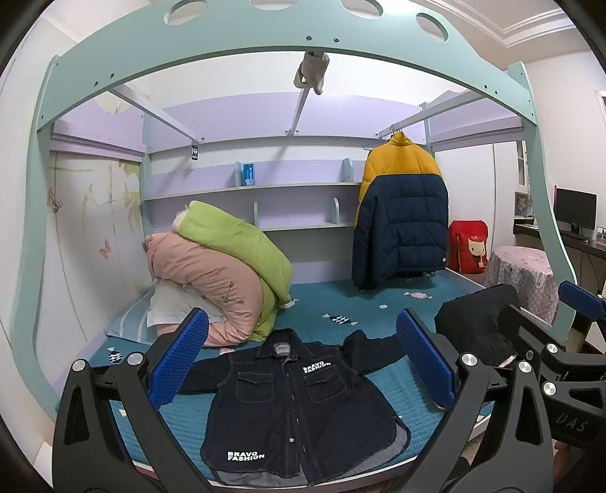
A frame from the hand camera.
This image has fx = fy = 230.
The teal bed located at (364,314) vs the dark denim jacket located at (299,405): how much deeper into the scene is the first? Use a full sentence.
Measured from the camera, the teal bed located at (364,314) sits behind the dark denim jacket located at (299,405) by 49.8cm.
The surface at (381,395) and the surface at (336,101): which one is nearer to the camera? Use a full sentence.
Measured from the camera, the closer of the surface at (381,395) and the surface at (336,101) is the surface at (381,395).
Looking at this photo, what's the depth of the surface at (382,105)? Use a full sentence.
The distance between the lens and the surface at (382,105) is 125.0cm.
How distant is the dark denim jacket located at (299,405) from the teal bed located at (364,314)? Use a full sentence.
The actual distance between the teal bed located at (364,314) and the dark denim jacket located at (299,405) is close to 59.1cm.
